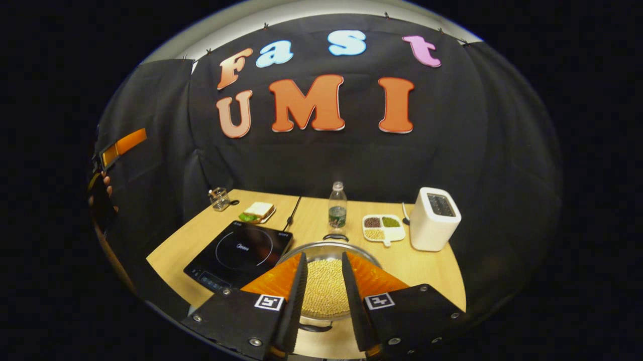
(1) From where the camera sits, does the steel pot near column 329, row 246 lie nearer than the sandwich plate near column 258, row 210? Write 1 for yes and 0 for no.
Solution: 1
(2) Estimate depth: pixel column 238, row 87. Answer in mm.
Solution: Around 696mm.
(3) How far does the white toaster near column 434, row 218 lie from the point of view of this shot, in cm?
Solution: Estimated at 38.0cm.
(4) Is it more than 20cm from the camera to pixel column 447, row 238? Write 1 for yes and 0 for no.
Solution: 1
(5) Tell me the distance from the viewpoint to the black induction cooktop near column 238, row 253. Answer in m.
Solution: The camera is 0.403m from the black induction cooktop near column 238, row 253.
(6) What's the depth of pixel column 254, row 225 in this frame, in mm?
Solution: 537mm or so.
